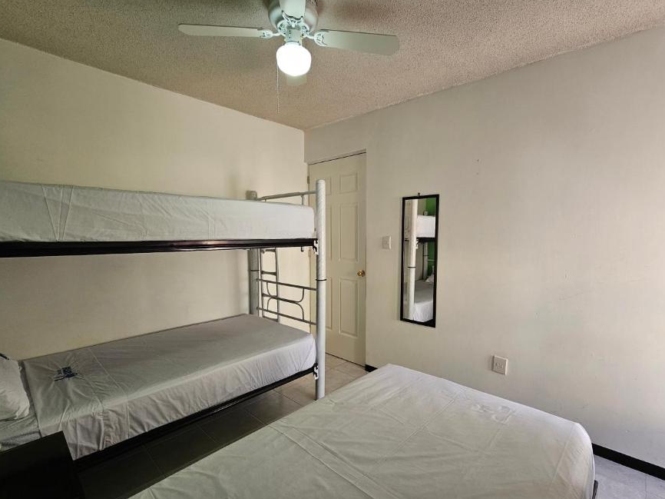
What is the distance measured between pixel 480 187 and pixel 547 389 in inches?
58.0

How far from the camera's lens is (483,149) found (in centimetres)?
227

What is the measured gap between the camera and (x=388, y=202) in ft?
9.31

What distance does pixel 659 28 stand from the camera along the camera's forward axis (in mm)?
1623

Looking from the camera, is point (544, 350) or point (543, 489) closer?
point (543, 489)

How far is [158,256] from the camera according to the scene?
2.61 metres

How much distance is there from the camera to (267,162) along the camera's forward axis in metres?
3.33

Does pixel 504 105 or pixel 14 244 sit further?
pixel 504 105

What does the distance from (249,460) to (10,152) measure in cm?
238

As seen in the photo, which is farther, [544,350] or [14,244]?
[544,350]

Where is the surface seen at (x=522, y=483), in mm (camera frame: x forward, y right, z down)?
(928, 612, 750)

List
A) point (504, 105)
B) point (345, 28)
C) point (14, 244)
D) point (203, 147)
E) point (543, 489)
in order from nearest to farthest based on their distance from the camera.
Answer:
1. point (543, 489)
2. point (14, 244)
3. point (345, 28)
4. point (504, 105)
5. point (203, 147)

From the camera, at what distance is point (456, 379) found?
241 centimetres

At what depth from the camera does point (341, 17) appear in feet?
5.66

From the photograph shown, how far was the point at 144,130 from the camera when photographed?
101 inches

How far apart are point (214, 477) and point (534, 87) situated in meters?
2.72

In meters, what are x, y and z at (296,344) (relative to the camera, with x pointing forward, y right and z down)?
(2.27, -0.25, 0.71)

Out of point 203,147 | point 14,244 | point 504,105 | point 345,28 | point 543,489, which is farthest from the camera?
point 203,147

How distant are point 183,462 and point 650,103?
336 centimetres

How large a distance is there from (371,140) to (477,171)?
107cm

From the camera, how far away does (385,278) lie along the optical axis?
2.89m

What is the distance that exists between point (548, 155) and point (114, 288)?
3.20 m

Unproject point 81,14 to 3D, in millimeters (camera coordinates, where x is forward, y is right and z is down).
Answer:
(1767, -1301, -1222)
